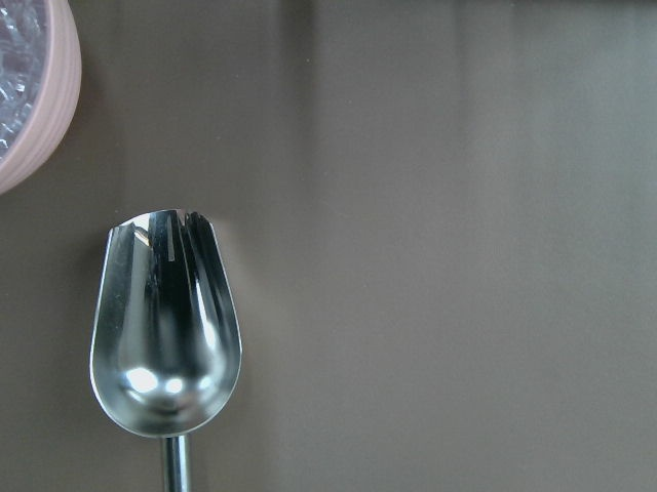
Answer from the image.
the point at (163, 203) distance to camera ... 33.7 centimeters
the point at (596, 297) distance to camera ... 34.3 centimeters
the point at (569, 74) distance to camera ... 33.6 centimeters
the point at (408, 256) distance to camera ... 34.0 centimeters
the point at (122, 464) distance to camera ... 34.4 centimeters
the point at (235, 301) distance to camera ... 34.1 centimeters
